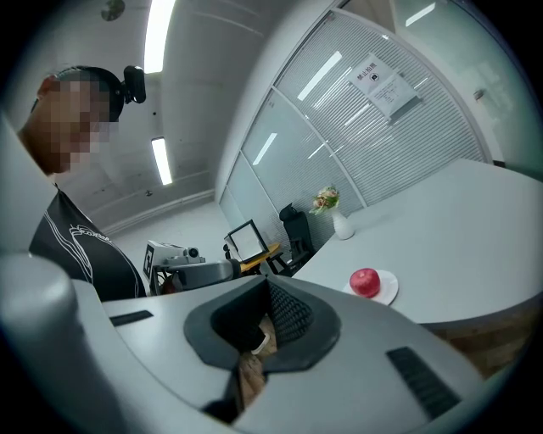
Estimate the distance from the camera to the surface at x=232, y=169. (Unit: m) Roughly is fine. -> 2.5
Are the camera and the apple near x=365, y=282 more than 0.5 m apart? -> no
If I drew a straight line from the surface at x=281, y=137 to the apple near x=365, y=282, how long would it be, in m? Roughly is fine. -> 1.6
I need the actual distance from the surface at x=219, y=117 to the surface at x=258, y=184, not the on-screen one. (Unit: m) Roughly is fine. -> 1.8
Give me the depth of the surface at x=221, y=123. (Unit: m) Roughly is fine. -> 2.2
